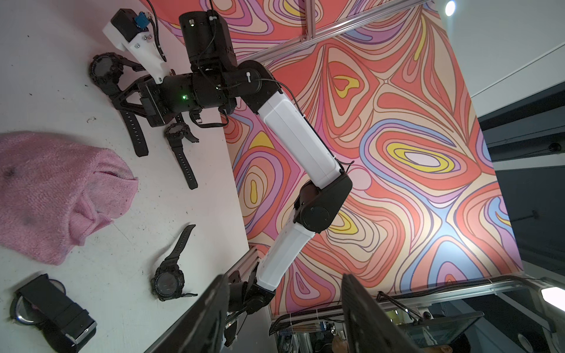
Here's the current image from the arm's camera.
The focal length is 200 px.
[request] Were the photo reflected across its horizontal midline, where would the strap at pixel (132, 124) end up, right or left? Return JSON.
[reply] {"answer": "left"}
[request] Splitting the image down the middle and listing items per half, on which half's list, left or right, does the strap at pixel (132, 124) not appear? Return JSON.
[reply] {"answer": "right"}
